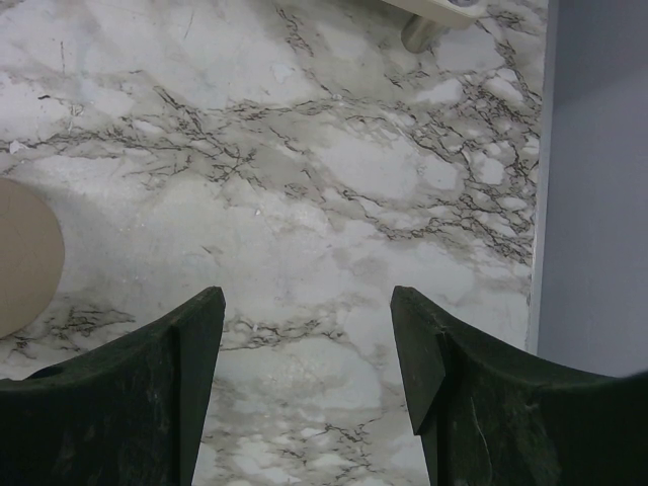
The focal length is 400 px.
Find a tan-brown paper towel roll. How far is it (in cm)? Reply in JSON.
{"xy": [32, 252], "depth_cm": 24.8}
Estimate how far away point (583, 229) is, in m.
0.31
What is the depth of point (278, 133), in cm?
28.1
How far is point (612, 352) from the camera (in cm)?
28.0
